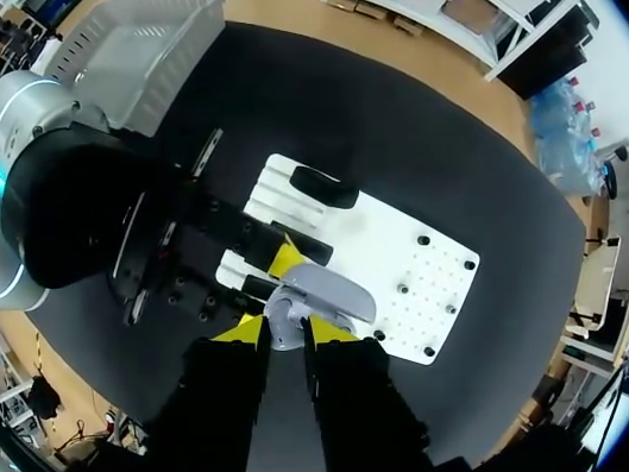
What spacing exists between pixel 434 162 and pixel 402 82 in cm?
12.0

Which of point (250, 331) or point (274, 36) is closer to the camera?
point (250, 331)

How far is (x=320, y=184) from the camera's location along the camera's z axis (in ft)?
0.799

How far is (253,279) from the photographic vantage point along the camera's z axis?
0.797 ft

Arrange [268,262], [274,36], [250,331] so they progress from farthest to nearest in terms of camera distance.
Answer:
[274,36], [268,262], [250,331]

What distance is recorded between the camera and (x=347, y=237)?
269 millimetres

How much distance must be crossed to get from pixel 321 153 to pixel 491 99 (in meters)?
1.553

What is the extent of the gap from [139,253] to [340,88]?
288 millimetres

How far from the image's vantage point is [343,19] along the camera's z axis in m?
1.045

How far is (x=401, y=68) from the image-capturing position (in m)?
1.061

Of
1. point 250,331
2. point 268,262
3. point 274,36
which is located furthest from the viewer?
point 274,36

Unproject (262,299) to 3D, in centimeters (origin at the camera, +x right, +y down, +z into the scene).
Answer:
(-5.2, 6.4, 24.5)

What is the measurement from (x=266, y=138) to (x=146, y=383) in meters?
0.379

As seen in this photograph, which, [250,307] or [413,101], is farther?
[413,101]

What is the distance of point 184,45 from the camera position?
0.213 m

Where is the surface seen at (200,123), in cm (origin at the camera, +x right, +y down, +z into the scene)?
(-14.0, -14.0, 26.6)

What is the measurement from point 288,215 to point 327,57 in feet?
0.734

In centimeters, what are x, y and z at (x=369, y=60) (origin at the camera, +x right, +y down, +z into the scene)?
(8.1, -24.2, 28.1)

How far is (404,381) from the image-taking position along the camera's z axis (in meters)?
0.281

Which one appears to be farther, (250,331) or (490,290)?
(490,290)

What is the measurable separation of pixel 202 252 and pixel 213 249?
0.014m

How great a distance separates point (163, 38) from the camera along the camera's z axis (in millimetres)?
263

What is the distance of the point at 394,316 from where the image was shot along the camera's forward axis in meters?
0.273
